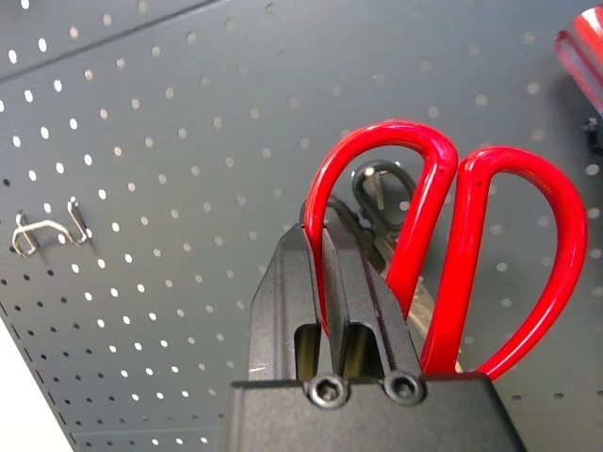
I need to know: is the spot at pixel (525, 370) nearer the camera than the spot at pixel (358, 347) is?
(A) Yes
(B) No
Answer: B
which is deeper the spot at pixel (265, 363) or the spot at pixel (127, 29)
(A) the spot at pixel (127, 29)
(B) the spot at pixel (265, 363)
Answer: A
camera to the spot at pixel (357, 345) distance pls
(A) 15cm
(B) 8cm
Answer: B
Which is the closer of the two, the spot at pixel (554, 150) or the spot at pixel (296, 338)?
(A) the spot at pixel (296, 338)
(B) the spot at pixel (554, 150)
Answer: A
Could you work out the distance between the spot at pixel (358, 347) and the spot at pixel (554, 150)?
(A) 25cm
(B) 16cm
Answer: B
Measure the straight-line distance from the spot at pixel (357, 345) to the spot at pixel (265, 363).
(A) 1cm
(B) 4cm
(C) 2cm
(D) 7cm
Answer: C
